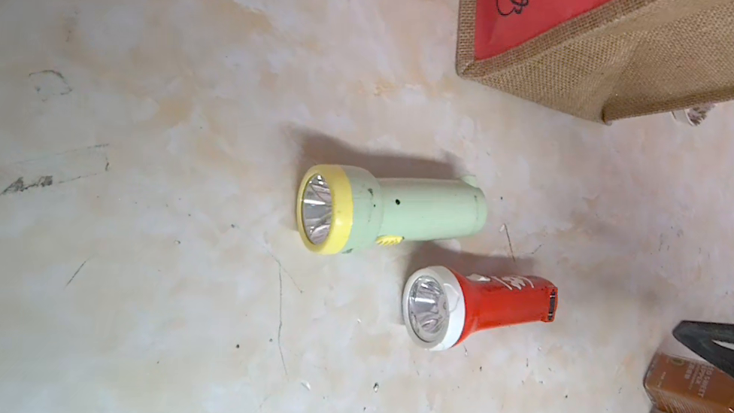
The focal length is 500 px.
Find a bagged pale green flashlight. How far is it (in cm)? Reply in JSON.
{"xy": [353, 209], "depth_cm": 25.8}
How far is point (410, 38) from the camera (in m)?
0.339
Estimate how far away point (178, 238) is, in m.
0.248
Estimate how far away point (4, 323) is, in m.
0.207
